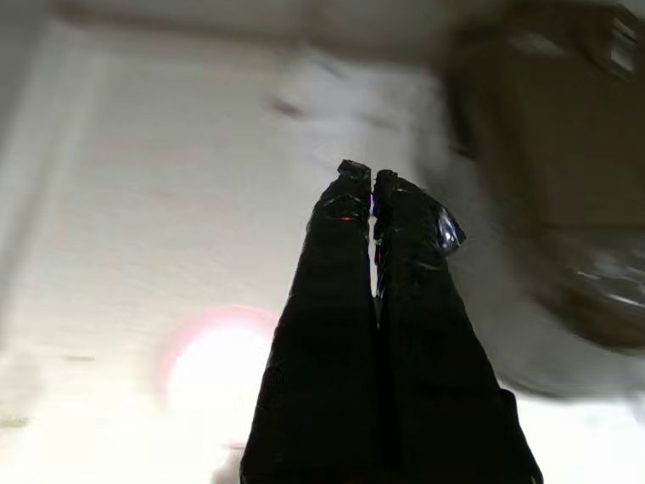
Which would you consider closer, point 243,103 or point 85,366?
point 85,366

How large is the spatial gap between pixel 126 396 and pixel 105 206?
199mm

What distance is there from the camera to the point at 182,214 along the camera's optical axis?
1.874 ft

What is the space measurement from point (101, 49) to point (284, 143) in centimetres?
26.3

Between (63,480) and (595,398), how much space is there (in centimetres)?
43.7

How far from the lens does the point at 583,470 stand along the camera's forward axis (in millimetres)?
493

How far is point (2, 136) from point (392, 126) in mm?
419

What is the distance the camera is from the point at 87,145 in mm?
596

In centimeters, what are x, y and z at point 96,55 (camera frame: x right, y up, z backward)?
(-27.5, 22.6, -66.4)

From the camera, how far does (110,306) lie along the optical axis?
503mm

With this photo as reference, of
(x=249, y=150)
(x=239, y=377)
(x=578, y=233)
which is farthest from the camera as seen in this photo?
(x=249, y=150)

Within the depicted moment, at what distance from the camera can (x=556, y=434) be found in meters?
0.50

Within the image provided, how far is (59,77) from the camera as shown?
0.63m

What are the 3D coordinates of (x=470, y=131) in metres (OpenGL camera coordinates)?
(0.126, 0.094, -0.474)

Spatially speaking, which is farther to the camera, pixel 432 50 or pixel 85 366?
pixel 432 50

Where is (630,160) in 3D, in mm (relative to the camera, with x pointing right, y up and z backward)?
(236, 62, -427)

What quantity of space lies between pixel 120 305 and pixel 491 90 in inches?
14.83

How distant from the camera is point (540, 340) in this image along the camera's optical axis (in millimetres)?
417

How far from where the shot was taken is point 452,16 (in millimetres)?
679

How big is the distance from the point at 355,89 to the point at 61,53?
0.35 m

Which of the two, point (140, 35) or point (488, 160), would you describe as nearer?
point (488, 160)

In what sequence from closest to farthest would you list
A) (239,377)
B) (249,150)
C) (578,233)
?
(578,233) < (239,377) < (249,150)

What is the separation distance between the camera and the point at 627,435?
20.33 inches
